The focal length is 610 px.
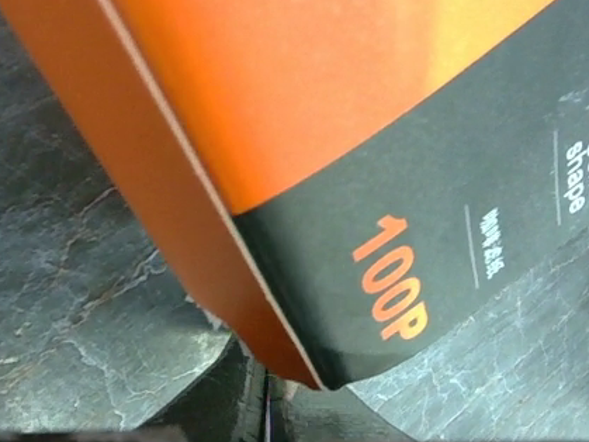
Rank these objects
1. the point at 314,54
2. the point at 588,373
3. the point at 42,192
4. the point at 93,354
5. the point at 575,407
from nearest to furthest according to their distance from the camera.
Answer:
1. the point at 314,54
2. the point at 42,192
3. the point at 93,354
4. the point at 588,373
5. the point at 575,407

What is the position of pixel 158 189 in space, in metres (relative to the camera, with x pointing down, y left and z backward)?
(-0.003, 0.014, -0.062)

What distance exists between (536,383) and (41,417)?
25.2 cm

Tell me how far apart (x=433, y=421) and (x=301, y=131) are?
0.223m

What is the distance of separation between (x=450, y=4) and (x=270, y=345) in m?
0.047

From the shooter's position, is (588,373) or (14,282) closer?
(14,282)

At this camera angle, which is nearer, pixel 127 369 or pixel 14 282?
pixel 14 282

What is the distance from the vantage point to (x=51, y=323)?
0.380 feet

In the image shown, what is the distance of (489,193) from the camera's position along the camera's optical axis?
7.8 centimetres

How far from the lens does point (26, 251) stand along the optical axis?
0.344ft

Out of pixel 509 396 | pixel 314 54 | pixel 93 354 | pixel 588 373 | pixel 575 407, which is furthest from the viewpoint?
pixel 575 407

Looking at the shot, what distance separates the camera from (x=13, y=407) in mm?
120

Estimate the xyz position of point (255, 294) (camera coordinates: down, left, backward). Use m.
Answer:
(0.009, 0.005, -0.070)

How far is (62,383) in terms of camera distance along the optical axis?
0.410 ft

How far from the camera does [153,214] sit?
0.225 ft

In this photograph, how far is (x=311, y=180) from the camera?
6.1 cm

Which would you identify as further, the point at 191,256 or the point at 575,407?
the point at 575,407

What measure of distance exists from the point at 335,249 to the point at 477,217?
2.2cm

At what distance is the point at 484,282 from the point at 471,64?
3.6 centimetres

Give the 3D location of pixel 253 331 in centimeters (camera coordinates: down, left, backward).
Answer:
(1.5, 0.5, -8.0)

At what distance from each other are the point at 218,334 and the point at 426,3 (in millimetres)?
106

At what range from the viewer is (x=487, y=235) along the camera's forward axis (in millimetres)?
83

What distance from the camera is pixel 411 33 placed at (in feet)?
0.190
